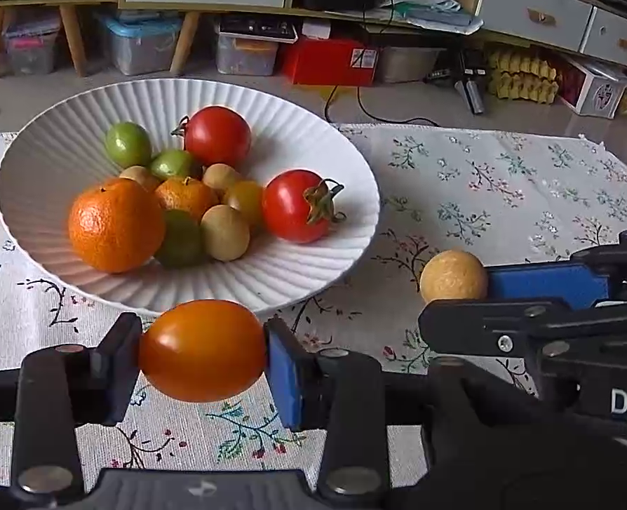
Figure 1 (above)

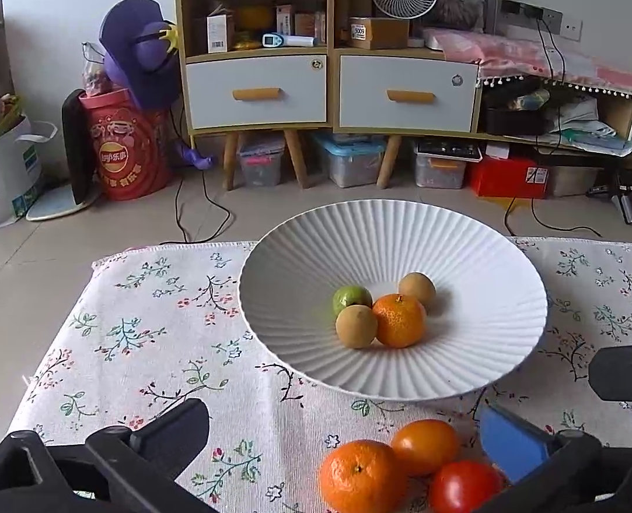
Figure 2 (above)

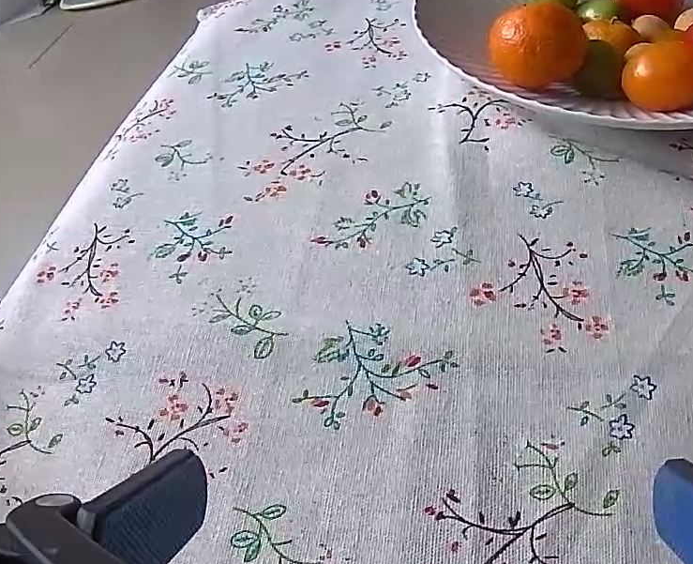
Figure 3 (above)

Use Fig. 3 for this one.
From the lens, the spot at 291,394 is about 24 cm away.
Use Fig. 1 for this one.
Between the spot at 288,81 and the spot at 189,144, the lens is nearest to the spot at 189,144.
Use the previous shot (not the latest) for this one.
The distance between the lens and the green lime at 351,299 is 28 cm.
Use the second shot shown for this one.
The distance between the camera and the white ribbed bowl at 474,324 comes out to 27 cm.
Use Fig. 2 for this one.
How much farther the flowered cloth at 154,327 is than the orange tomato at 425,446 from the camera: 11 cm.
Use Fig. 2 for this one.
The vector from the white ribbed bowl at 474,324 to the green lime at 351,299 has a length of 8 cm.
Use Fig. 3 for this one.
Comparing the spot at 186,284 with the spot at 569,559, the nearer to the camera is the spot at 569,559.
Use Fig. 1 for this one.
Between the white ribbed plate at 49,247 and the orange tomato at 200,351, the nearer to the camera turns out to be the orange tomato.
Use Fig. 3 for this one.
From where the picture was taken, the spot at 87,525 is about 10 cm away.
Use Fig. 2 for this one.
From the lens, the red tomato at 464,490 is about 17 cm away.
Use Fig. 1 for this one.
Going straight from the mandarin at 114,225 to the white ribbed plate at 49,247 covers 4 cm.
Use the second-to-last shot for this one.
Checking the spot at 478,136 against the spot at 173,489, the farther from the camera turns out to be the spot at 478,136.
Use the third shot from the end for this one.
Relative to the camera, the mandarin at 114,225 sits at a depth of 20 cm.
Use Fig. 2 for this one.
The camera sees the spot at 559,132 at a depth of 104 cm.
